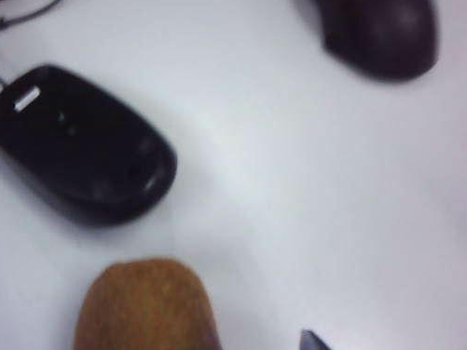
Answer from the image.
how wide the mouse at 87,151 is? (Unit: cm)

About 5.3cm

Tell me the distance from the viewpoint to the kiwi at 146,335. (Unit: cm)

About 12.8cm

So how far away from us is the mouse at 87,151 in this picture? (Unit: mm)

About 178mm

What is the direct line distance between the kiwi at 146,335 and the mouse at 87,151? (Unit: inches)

About 3.2in

